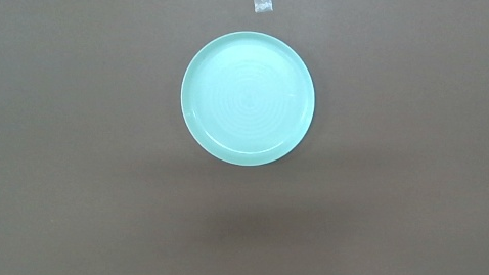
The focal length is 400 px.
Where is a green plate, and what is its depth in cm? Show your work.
Pixel: (248, 99)
Endpoints: (180, 99), (315, 99)
Span in pixels = 315 − 180 = 135 px
Physical span ≈ 18.9 cm
Distance from the camera = focal length × physical span / span in pixels = 400 × 18.9 / 135 = 56.0 cm
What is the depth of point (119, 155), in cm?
58.1
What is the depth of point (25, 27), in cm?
53.5
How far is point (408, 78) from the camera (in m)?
0.562
